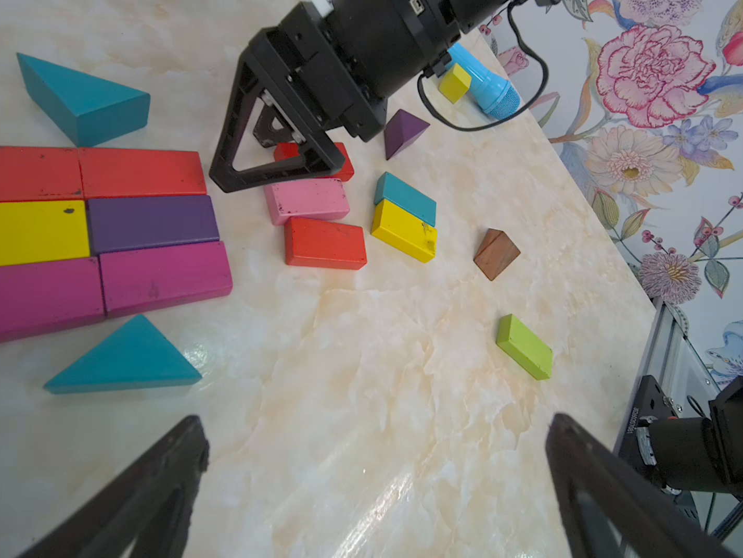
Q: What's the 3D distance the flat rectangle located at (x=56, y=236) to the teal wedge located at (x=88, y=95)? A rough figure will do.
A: 3 inches
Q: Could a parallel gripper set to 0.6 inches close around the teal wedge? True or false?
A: false
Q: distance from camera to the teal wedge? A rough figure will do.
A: 7 inches
